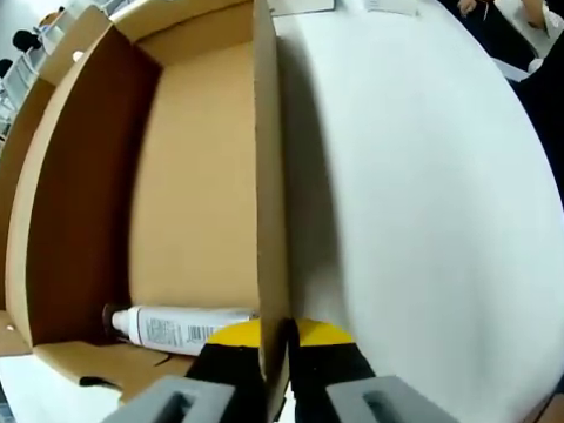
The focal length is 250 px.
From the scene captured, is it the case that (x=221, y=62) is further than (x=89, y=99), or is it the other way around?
(x=221, y=62)

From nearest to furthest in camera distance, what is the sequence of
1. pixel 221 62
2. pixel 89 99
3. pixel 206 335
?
1. pixel 206 335
2. pixel 89 99
3. pixel 221 62

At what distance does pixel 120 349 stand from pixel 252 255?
117 mm

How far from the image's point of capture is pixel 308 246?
15.8cm

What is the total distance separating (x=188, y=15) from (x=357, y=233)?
0.247 m

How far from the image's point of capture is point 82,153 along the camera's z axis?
0.489 ft

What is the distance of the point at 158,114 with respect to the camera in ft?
0.697

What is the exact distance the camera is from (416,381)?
12.1cm

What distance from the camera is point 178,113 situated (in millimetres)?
207

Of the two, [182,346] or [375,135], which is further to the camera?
[375,135]

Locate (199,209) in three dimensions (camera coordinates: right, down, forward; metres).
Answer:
(-0.061, -0.001, 0.176)

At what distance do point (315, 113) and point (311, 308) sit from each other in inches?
5.61

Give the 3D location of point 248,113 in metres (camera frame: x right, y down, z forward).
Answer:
(-0.027, -0.081, 0.192)

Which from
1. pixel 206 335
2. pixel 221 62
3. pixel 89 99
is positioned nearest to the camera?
pixel 206 335

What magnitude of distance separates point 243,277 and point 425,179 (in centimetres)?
14.4

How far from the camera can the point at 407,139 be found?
0.165 metres

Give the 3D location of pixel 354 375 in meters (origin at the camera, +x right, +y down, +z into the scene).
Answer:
(0.022, 0.050, 0.061)

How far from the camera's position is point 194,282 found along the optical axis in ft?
0.532

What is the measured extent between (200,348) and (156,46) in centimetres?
28.4

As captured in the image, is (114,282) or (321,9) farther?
(321,9)

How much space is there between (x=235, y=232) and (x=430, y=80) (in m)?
0.216

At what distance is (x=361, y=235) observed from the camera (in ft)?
0.506

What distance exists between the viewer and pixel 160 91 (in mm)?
222
